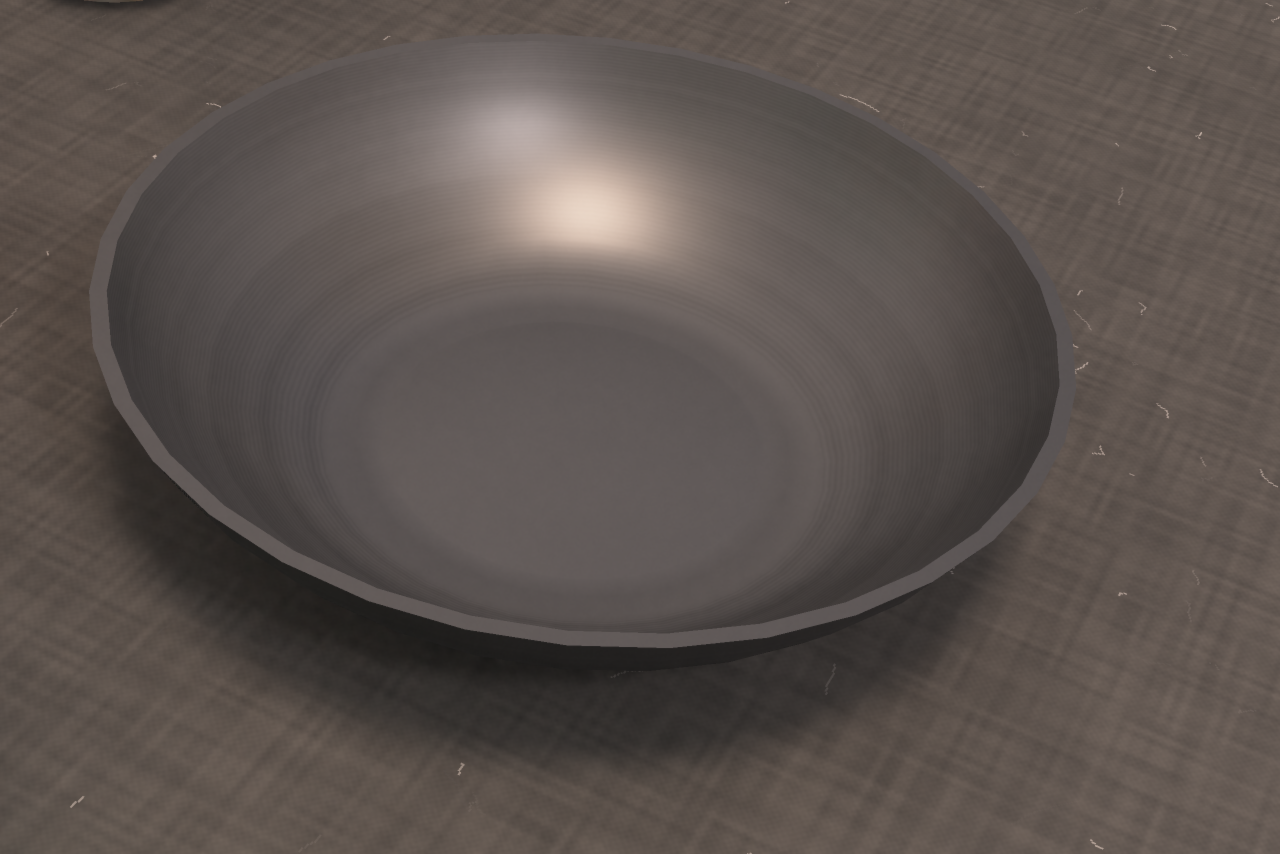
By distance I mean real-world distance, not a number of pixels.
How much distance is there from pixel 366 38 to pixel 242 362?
0.484 feet

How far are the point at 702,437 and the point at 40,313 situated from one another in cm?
13.7

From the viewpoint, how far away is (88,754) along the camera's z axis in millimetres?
339

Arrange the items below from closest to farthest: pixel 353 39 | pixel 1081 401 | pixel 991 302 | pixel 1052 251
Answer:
pixel 991 302, pixel 1081 401, pixel 1052 251, pixel 353 39

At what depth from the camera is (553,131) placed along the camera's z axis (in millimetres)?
446

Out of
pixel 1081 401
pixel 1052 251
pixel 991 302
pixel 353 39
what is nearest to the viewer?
pixel 991 302

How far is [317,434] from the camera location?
0.395 meters

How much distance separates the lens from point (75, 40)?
500mm

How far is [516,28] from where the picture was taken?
52.7 cm

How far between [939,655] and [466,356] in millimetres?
114

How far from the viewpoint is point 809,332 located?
1.404 ft

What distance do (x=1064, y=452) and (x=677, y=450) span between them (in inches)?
3.20

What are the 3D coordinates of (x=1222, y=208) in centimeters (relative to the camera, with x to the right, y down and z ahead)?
(14.0, -5.2, 49.8)

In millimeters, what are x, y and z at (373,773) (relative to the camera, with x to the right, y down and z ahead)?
(-44, 57, 342)

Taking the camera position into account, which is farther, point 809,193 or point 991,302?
point 809,193

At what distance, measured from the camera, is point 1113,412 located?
43.5cm

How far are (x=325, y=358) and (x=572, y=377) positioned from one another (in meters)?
0.049

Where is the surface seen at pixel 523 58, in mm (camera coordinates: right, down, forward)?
(-25, -79, 442)

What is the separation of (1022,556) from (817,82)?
0.169 meters

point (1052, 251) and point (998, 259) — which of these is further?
point (1052, 251)

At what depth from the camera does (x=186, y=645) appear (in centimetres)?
35.9

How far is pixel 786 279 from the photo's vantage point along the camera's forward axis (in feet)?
1.427

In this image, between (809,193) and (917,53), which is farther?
(917,53)
